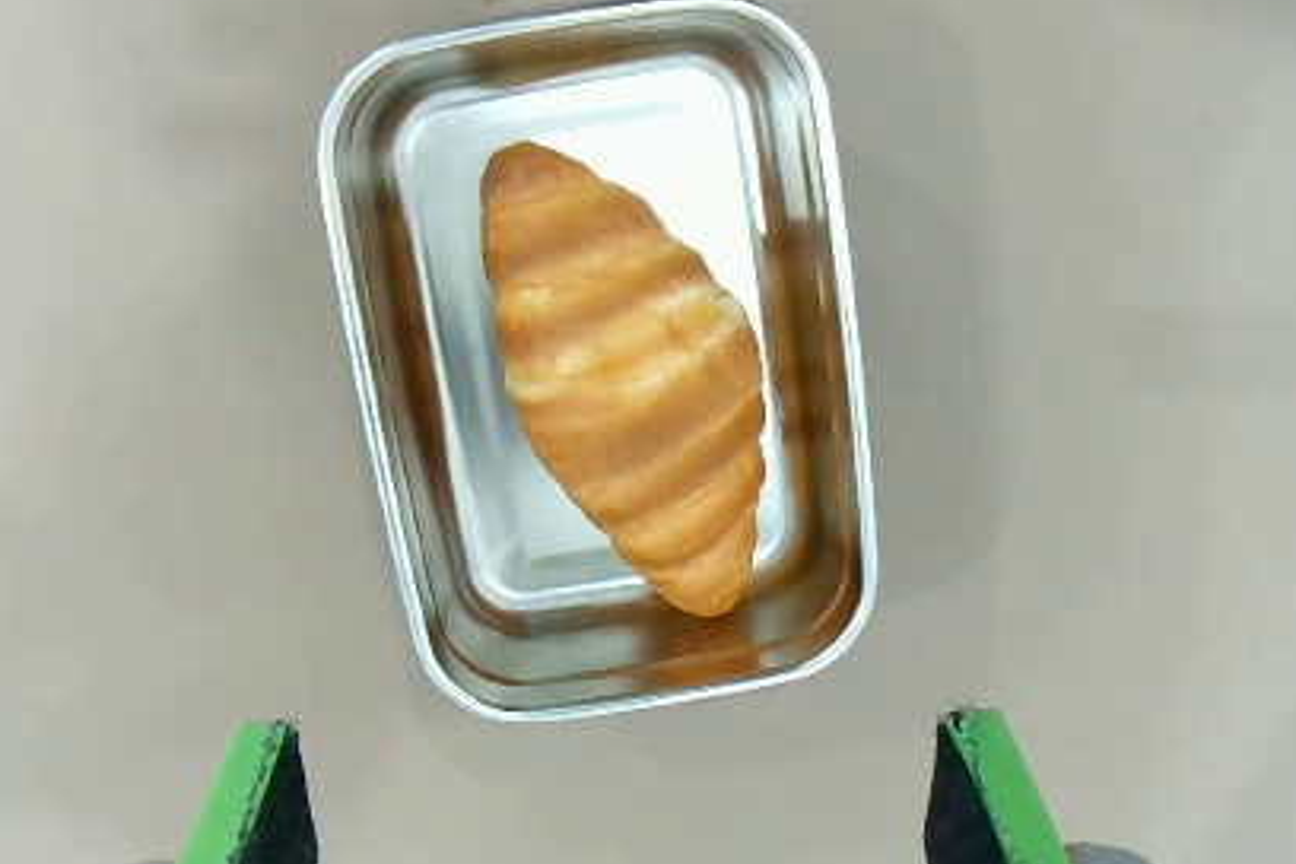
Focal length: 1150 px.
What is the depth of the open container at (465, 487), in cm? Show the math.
Real size ≈ 19.6 cm
Edge pixels: (553, 12), (659, 700)
Size in pixels = √((659 − 553)² + (700 − 12)²) = 696 px
Depth = focal length × real size ÷ size in pixels = 1150 × 19.6 ÷ 696 = 32.4 cm
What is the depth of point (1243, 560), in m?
0.362
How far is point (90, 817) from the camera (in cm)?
38.3
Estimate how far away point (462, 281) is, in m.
0.334
